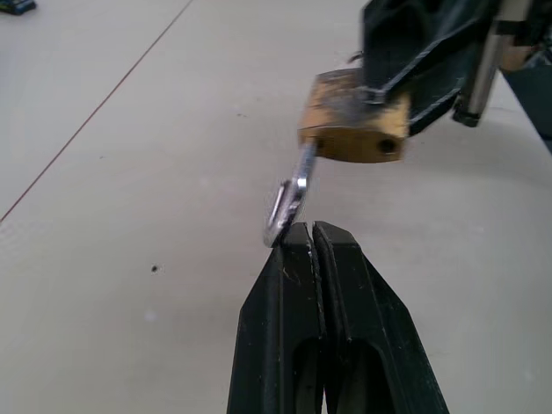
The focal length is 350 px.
What is the depth value of the spot at pixel column 452, row 27? 8.3 cm
Report the depth value at the brass padlock at column 353, row 118. 8.2 cm
Could you estimate how far the spot at pixel column 402, row 83 is from the camera? 8.1 cm
State how much farther from the camera the spot at pixel column 50, row 207 is than the spot at pixel column 515, row 31. 9.8 cm
What's the distance between the spot at pixel column 473, row 112 and the spot at pixel column 452, row 27? 6.7 cm
From the camera's point of view, which is nearer: the spot at pixel column 250, row 96 or the spot at pixel column 473, row 112? the spot at pixel column 473, row 112
